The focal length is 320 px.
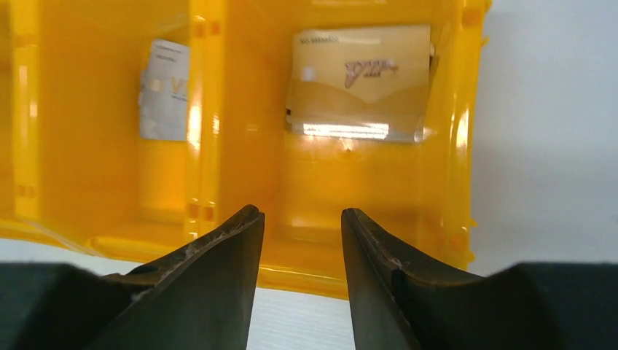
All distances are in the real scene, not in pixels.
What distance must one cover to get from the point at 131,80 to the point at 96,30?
0.040m

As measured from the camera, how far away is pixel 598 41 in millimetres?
173

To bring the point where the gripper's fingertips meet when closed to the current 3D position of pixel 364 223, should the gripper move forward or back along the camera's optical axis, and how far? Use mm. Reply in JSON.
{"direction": "back", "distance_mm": 34}

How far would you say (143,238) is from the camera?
21.8 centimetres

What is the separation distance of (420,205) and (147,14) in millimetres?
227

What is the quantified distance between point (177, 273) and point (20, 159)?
0.189 metres

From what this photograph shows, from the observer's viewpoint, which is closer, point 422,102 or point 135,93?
point 422,102

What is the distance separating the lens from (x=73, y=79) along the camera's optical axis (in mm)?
201

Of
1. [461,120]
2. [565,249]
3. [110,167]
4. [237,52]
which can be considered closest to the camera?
[461,120]

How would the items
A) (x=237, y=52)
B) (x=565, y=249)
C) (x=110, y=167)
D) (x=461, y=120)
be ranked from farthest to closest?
1. (x=110, y=167)
2. (x=565, y=249)
3. (x=237, y=52)
4. (x=461, y=120)

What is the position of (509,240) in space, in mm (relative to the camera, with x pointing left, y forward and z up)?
(-124, 191, -41)

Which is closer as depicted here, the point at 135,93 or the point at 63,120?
the point at 63,120

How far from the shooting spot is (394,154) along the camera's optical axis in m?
0.202

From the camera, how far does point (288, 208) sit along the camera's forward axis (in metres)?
0.222

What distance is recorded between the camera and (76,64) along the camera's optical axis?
201 millimetres

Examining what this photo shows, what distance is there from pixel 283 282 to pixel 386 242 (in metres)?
0.104

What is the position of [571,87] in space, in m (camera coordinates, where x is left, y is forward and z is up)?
(-0.151, 0.177, 0.049)

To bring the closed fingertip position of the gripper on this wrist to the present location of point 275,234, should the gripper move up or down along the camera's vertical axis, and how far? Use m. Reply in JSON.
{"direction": "down", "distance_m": 0.025}

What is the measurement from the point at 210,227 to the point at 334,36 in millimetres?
140

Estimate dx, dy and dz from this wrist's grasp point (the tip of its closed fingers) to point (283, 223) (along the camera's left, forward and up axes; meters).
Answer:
(0.014, 0.075, -0.017)

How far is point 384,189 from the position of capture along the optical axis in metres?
0.205

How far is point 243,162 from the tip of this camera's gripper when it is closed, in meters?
0.047

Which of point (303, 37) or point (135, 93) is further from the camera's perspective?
point (135, 93)

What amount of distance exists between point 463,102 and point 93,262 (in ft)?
1.041

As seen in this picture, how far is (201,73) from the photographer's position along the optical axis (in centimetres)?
15.3

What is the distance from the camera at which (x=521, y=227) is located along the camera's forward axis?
0.619 feet

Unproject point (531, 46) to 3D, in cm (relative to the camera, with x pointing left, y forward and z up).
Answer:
(-13.1, 18.1, 7.4)
